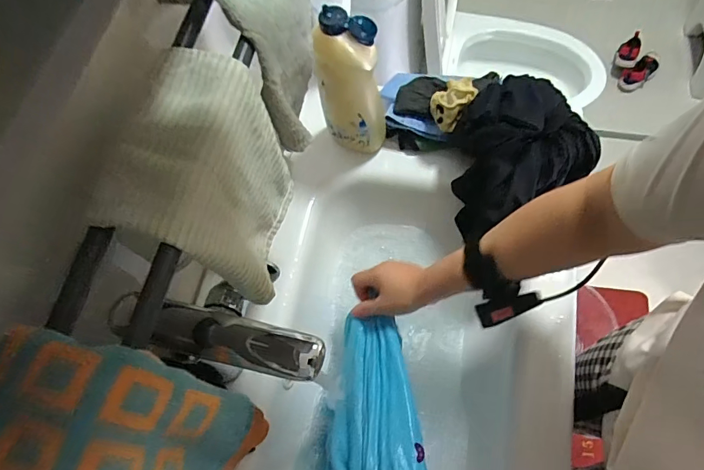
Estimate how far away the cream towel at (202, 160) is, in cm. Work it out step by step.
Endpoints: (90, 203), (274, 294)
Real size: about 17.9 cm
Size in pixels = sqrt((274 - 90)^2 + (294 - 203)^2) = 205 px
Focal length: about 430 px
Distance = focal length * real size / size in pixels = 430 * 17.9 / 205 = 37.5 cm
